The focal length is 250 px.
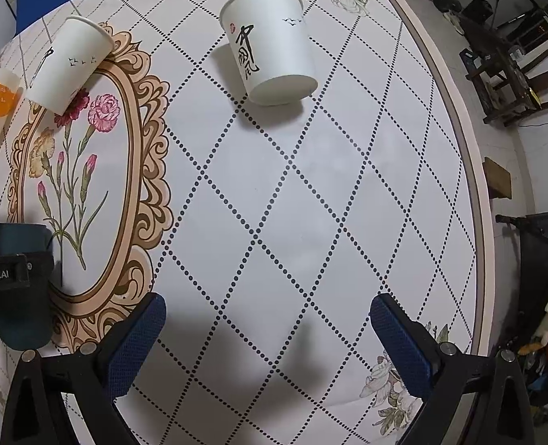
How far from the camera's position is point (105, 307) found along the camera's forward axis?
0.515 feet

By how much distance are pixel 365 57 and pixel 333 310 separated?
0.245 meters

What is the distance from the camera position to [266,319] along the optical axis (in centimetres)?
17.2

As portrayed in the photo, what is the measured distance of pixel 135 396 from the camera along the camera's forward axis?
0.498ft

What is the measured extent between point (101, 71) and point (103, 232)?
0.165m

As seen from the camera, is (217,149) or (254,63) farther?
(217,149)

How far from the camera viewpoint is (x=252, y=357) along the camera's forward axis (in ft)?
0.553

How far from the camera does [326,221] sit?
18.3 cm

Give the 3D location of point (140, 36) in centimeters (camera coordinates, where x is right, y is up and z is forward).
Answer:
(-13.7, 19.5, 17.6)

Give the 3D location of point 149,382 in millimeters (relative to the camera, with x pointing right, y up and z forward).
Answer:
(-102, -133, 156)

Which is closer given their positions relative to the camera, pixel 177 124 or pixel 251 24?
pixel 251 24

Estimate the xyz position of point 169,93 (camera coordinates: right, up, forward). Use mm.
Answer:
(-87, 109, 176)

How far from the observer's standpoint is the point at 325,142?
188mm

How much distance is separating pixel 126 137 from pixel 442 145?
0.299m

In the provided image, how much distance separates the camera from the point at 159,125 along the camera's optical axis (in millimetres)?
173

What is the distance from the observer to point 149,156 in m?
0.171

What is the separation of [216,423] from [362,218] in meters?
0.215

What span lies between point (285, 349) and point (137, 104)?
9.24 inches

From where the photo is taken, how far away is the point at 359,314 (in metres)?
0.181

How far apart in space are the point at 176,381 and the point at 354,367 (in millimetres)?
148

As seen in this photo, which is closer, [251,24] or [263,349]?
[251,24]
